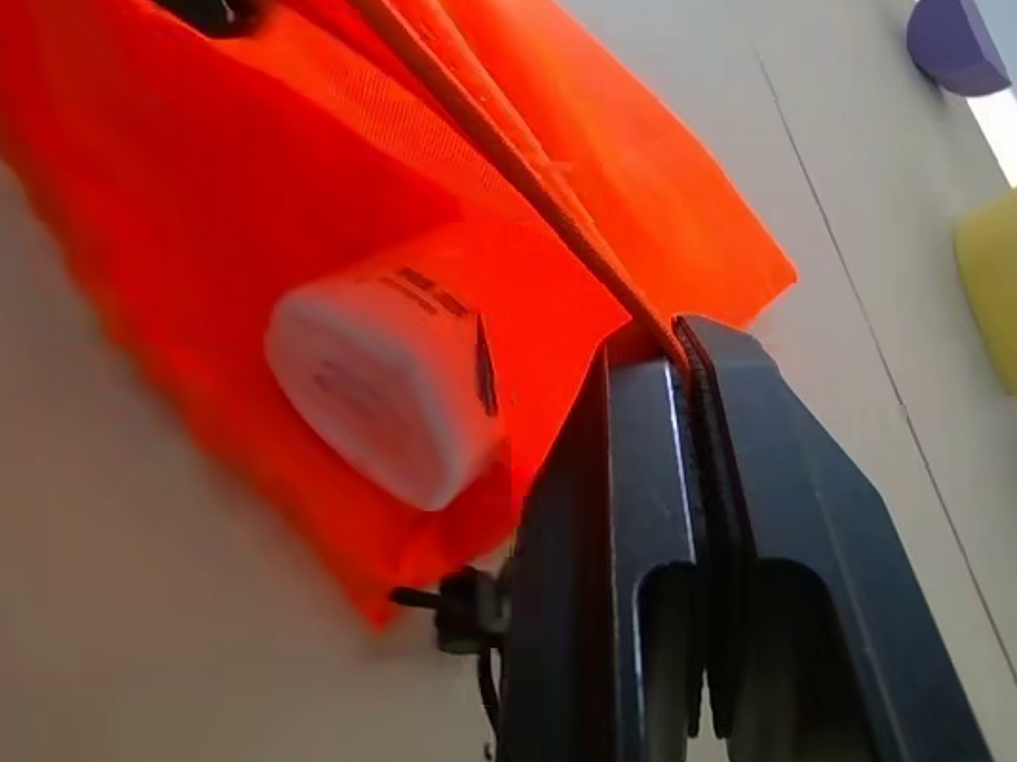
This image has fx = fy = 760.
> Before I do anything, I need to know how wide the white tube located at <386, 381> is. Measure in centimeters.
4.1
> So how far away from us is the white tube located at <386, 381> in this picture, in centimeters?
11.9
